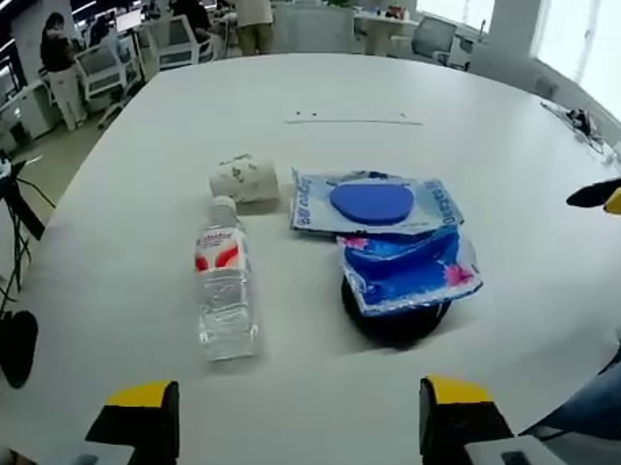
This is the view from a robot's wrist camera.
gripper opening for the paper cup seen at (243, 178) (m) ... 0.055
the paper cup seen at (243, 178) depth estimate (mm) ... 325
